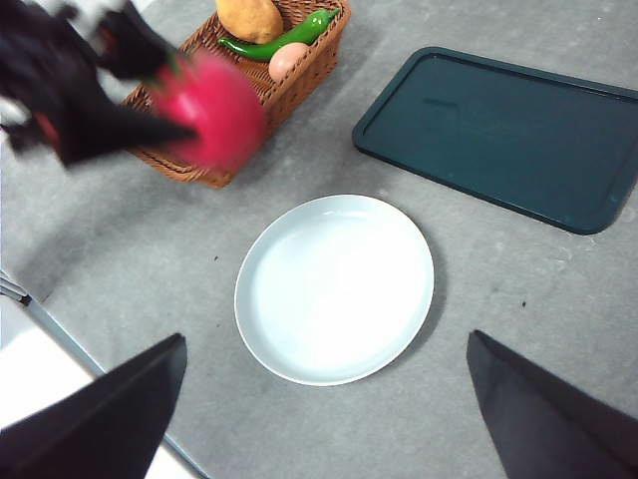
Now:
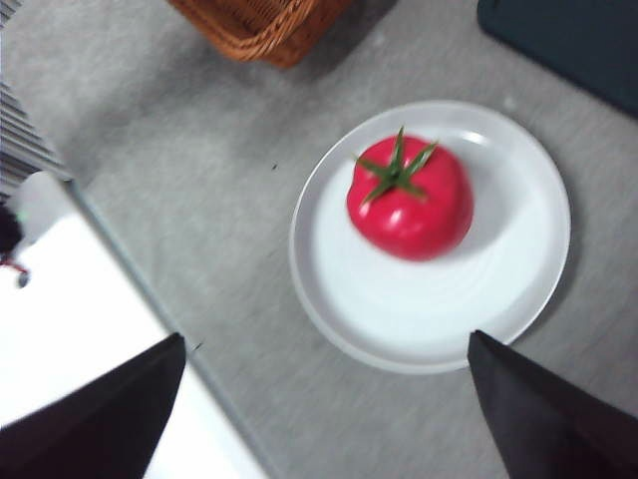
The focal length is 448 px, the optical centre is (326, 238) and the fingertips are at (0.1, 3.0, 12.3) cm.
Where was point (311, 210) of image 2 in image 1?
[248, 282]
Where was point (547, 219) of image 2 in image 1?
[418, 262]
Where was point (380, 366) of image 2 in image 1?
[317, 390]
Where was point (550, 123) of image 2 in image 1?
[411, 201]
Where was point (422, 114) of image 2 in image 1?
[324, 205]
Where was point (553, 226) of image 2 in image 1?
[423, 267]
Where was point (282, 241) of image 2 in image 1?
[227, 313]
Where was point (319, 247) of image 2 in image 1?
[258, 309]
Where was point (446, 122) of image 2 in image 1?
[341, 208]
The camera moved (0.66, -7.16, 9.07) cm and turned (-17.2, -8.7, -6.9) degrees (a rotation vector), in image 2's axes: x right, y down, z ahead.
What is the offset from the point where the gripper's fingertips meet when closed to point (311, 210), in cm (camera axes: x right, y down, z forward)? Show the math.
Match in image 1: (248, 282)
Lens distortion: small
Without the rotation = (248, 282) rotated by (17.2, 8.7, 6.9) degrees = (320, 141)
Shift in y = 141 - 210 = -69 px
Pixels from centre = 141 - 238 = -97 px
Depth = (focal length * move down - pixels from centre * move ahead) / shift = (448 * (-7.16) - (-97) * 9.07) / (-69) = (-3207.68 - (-879.79)) / (-69) = -2327.89 / (-69) = 33.7 cm
Right of the camera = (x - centre x) * depth / focal length = (311 - 326) * 33.7 / 448 = -1.1 cm
Down from the camera = (y - centre y) * depth / focal length = (210 - 238) * 33.7 / 448 = -2.1 cm
Offset = (right, down, depth) - fingertips = (-1.1, -2.1, 33.7) - (0.1, 3.0, 12.3) = (-1.2, -5.1, 21.4) cm
Between the fingers? no
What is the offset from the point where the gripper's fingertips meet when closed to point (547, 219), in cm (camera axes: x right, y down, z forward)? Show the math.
Match in image 1: (418, 262)
Lens distortion: small
Without the rotation = (418, 262) rotated by (17.2, 8.7, 6.9) degrees = (500, 140)
Shift in y = 140 - 219 = -79 px
Pixels from centre = 140 - 238 = -98 px
Depth = (focal length * move down - pixels from centre * move ahead) / shift = (448 * (-7.16) - (-98) * 9.07) / (-79) = (-3207.68 - (-888.86)) / (-79) = -2318.82 / (-79) = 29.4 cm
Right of the camera = (x - centre x) * depth / focal length = (547 - 326) * 29.4 / 448 = 14.5 cm
Down from the camera = (y - centre y) * depth / focal length = (219 - 238) * 29.4 / 448 = -1.2 cm
Offset = (right, down, depth) - fingertips = (14.5, -1.2, 29.4) - (0.1, 3.0, 12.3) = (14.4, -4.2, 17.1) cm
Between the fingers? no
